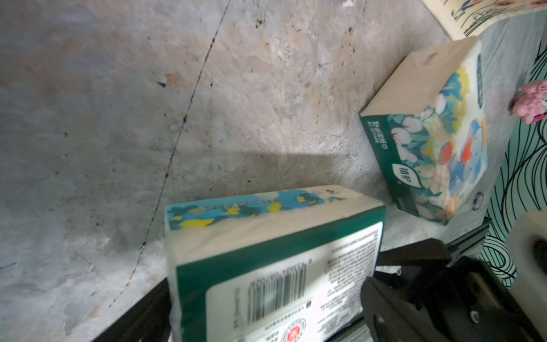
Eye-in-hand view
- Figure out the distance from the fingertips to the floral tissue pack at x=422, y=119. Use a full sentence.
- The floral tissue pack at x=422, y=119 is located 14.8 centimeters from the end effector's fingertips.
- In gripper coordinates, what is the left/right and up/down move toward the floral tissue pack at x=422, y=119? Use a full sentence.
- The in-plane displacement from the gripper axis to the floral tissue pack at x=422, y=119 amounts to 11.1 centimeters to the right and 5.9 centimeters up.
